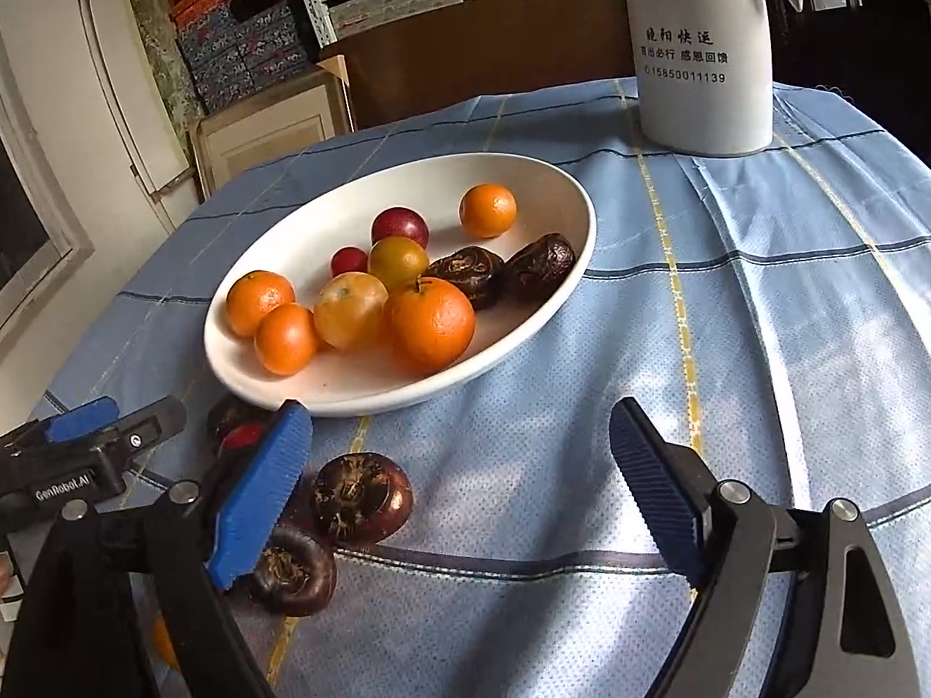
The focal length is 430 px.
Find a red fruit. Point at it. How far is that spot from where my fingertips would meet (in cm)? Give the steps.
Where the fingertips would meet: pixel (466, 407), depth ~ 12.9 cm
Red fruit: pixel (398, 220), depth ~ 27.3 cm
Ahead = object depth - fingertip depth = 27.3 - 12.9 = 14.4 cm
Right of the fingertips ~ -4.2 cm
Down from the fingertips ~ -8.0 cm
Straight-line distance = sqrt(ahead**2 + right**2 + down**2) = sqrt(14.4**2 + (-4.2)**2 + (-8.0)**2) = 17.0 cm
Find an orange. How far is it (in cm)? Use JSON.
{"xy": [258, 289], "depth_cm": 24.4}
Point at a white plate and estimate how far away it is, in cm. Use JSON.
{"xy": [297, 248], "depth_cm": 33.4}
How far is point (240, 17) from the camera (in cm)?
115.4
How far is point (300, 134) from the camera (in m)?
1.186
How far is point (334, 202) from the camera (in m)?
0.358
